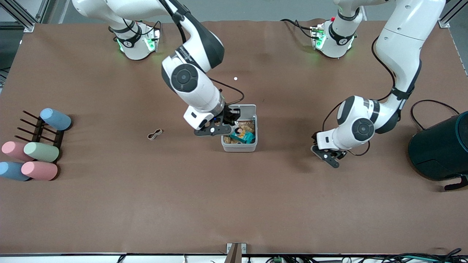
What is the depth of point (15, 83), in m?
1.263
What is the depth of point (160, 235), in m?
0.991
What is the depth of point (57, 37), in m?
1.368
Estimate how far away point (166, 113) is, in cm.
119.1
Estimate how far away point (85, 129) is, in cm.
116.8
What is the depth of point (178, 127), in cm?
116.2
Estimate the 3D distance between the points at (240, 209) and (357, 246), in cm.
48.4
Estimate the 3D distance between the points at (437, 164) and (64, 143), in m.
1.618
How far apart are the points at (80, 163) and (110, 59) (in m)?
0.574
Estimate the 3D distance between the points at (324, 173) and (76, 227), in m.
1.082
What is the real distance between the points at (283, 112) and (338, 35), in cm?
45.3
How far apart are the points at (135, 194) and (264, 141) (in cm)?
62.0
